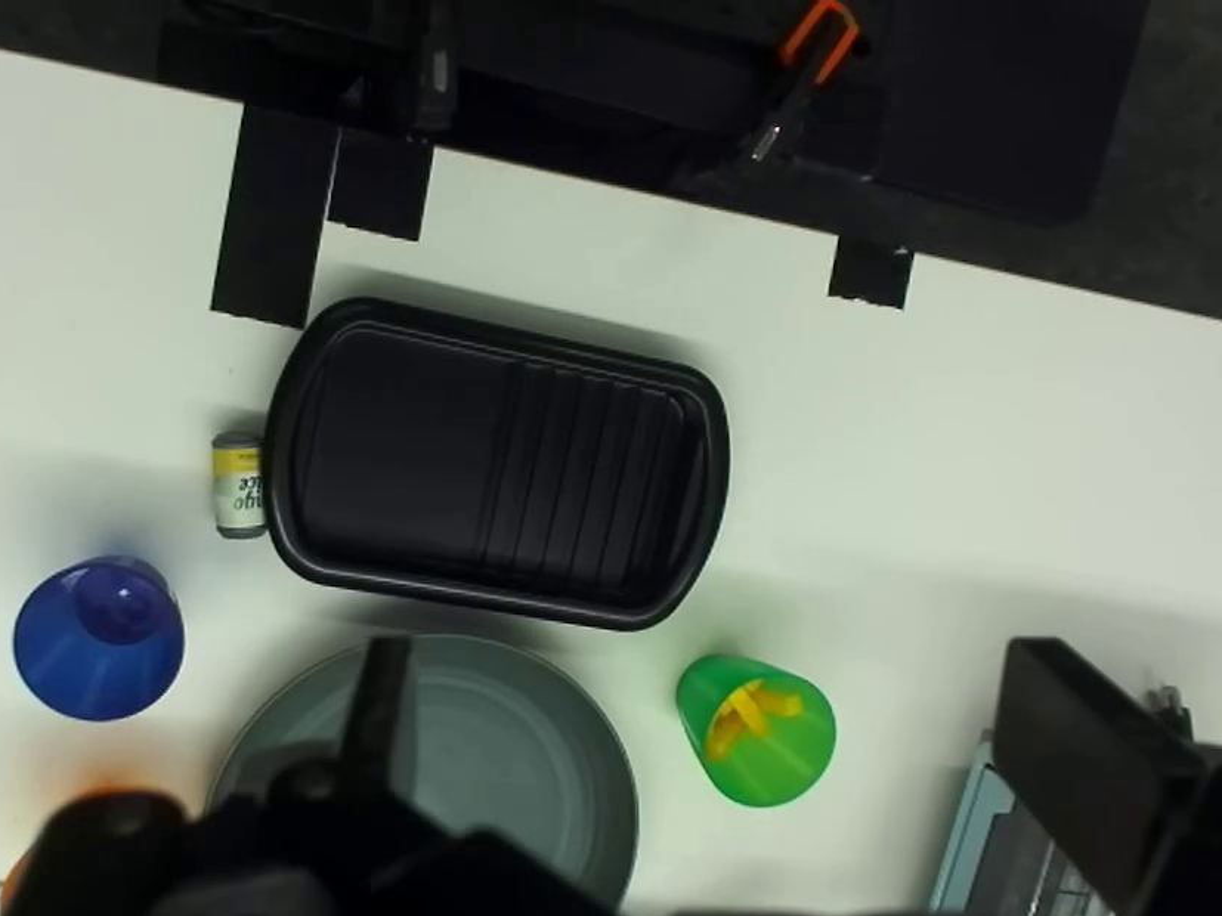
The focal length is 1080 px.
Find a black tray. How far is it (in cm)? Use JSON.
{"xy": [401, 443], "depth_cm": 60.7}
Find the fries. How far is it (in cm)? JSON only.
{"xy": [751, 711], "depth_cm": 60.4}
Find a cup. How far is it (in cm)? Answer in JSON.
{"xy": [775, 764], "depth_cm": 59.8}
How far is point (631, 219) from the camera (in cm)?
60.5
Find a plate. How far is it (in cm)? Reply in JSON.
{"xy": [510, 737], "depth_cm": 64.7}
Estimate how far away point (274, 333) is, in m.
0.59
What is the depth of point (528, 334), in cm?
58.7
